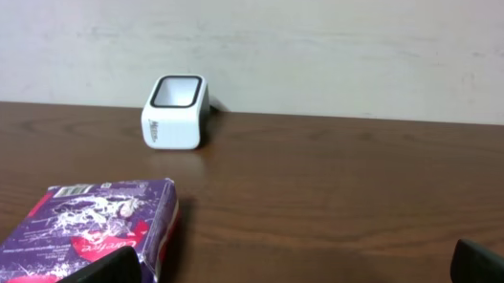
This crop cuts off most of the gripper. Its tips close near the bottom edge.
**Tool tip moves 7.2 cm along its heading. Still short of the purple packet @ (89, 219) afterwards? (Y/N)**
Y

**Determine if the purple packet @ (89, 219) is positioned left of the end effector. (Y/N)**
Y

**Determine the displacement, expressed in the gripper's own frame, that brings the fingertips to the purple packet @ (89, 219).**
left: 17.3 cm / down: 8.6 cm / forward: 14.6 cm

